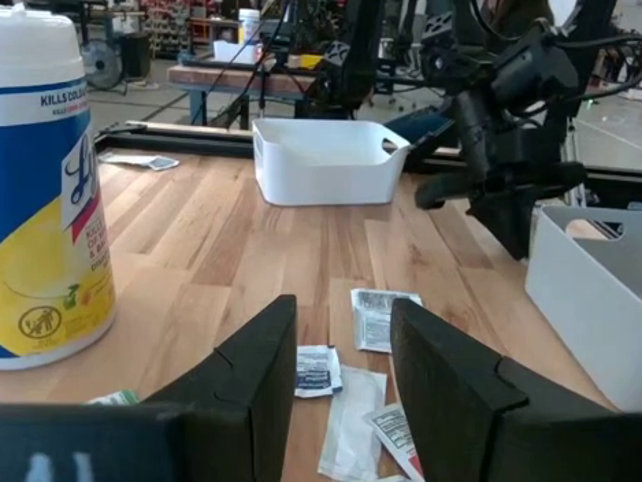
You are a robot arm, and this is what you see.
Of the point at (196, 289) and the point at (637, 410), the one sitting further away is the point at (196, 289).
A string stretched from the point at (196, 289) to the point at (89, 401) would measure 13.8 cm.
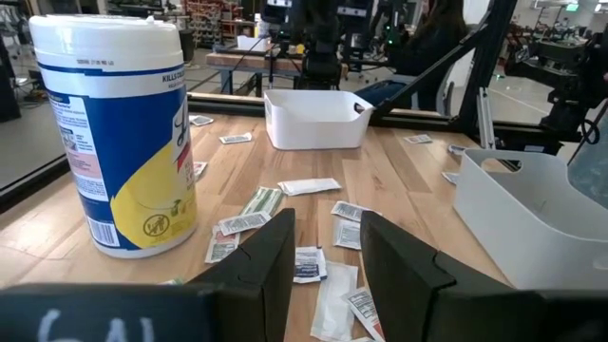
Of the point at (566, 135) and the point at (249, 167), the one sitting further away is the point at (566, 135).
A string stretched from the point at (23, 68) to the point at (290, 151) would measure 390.5 cm.
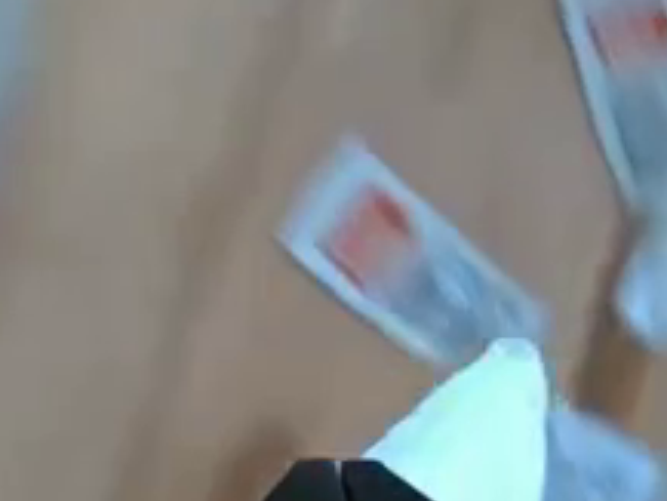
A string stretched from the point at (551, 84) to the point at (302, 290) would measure 8.4 cm.
